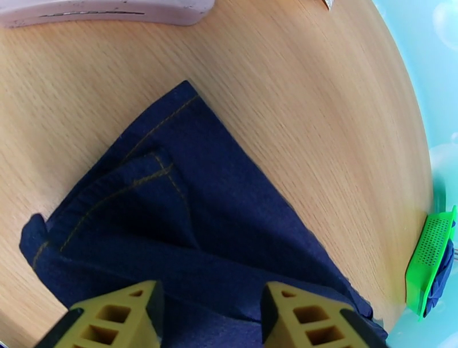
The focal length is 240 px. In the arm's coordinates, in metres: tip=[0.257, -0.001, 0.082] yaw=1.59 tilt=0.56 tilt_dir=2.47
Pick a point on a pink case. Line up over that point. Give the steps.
Pink case: pixel (175, 12)
Where the gripper would land: (184, 250)
Error right in the picture ≈ -0.010 m
Error up in the picture ≈ 0.148 m
Picture right, in the arm's axes = (cos(yaw), sin(yaw)) = (cos(1.59), sin(1.59)) = (-0.019, 1.000)
Picture up, in the arm's axes = (-sin(yaw), cos(yaw)) = (-1.000, -0.019)
Move = error right × picture right + error up × picture up = -0.010 × (-0.019, 1.000) + 0.148 × (-1.000, -0.019) = (-0.148, -0.013) m
Target = tip + move = (0.257, -0.001) + (-0.148, -0.013) = (0.109, -0.014) m
Length of the move = √((-0.148)² + (-0.013)²) = 0.149 m
Already lined up (within 0.02 m)? 0.149 ≥ 0.02, so no
